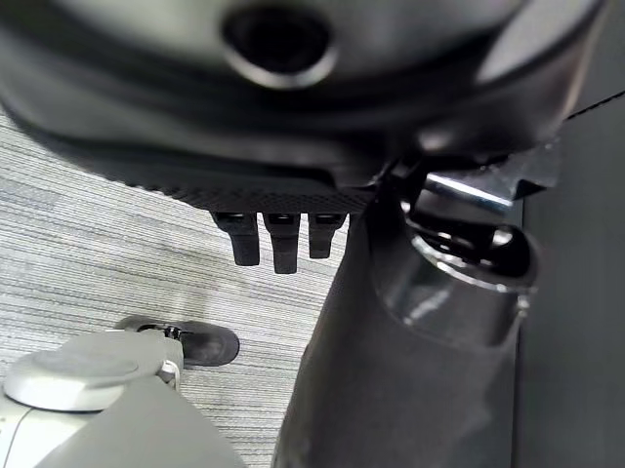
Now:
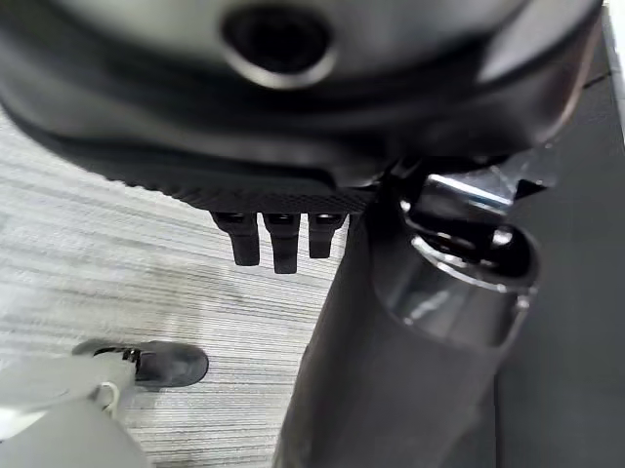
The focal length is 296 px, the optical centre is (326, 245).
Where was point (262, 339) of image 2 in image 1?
[289, 327]
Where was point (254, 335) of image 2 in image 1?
[282, 322]
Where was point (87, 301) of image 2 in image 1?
[130, 279]
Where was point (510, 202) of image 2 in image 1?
on the gripper
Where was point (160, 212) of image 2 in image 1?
hidden
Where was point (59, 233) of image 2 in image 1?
[106, 213]
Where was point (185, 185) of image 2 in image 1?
on the gripper
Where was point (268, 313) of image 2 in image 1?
[295, 302]
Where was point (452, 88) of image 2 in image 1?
on the gripper
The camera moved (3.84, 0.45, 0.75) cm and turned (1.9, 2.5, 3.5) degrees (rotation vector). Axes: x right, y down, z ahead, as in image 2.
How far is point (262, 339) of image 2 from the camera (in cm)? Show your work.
In image 1: (289, 327)
Lens distortion: small
With the camera's turn undone = (289, 327) rotated by (-1.9, -2.5, -3.5) degrees = (281, 341)
Disparity in x = 281 - 262 = 19 px
Pixels from centre = 281 - 326 = -45 px
Depth = (focal length × move right - pixels from centre × move ahead) / disparity = (296 × 3.84 - (-45) × 0.75) / 19 = (1136.64 - (-33.75)) / 19 = 1170.39 / 19 = 61.6 cm
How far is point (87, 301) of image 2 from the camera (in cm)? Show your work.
In image 1: (130, 279)
Lens distortion: small
With the camera's turn undone = (130, 279) rotated by (-1.9, -2.5, -3.5) degrees = (113, 303)
Disparity in x = 113 - 87 = 26 px
Pixels from centre = 113 - 326 = -213 px
Depth = (focal length × move right - pixels from centre × move ahead) / disparity = (296 × 3.84 - (-213) × 0.75) / 26 = (1136.64 - (-159.75)) / 26 = 1296.39 / 26 = 49.9 cm
